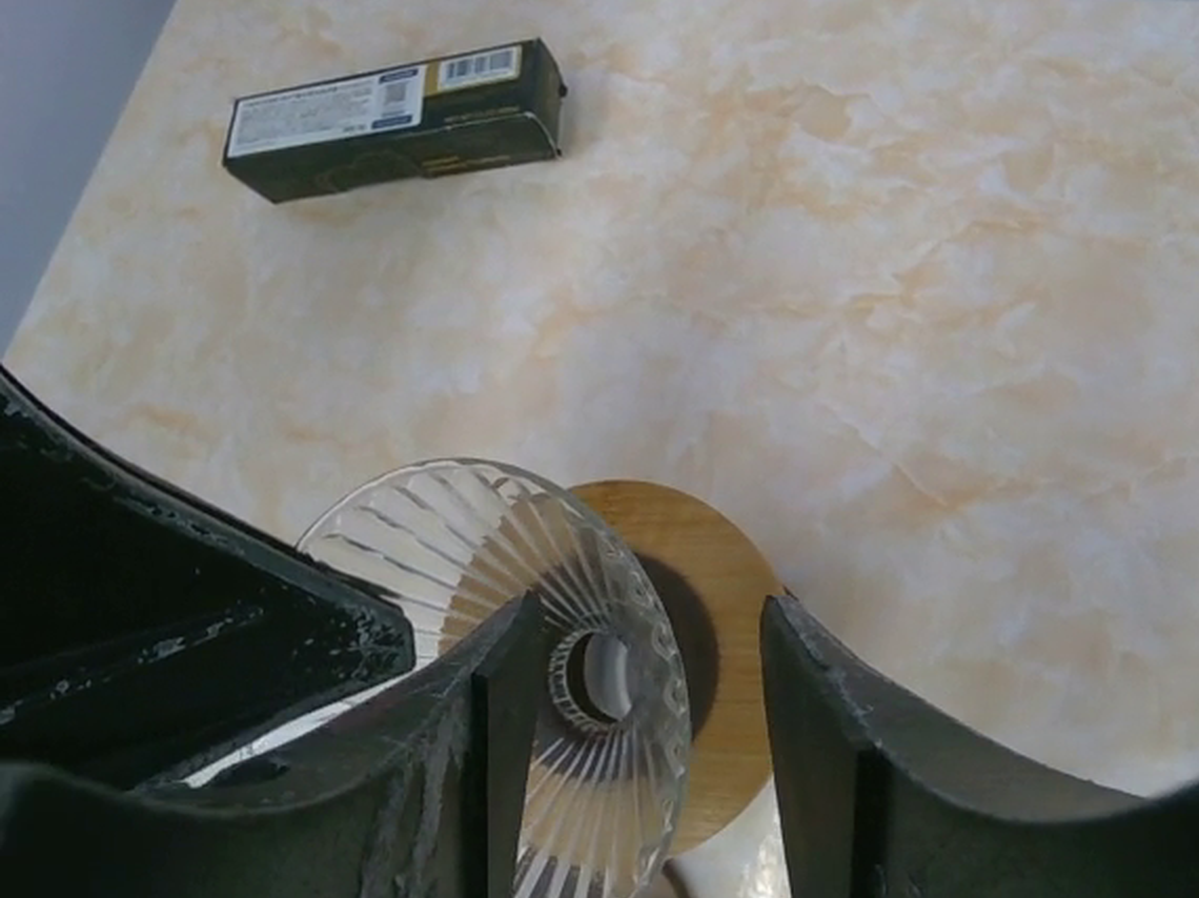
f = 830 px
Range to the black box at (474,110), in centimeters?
40.5 cm
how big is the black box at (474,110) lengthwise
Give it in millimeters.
188 mm
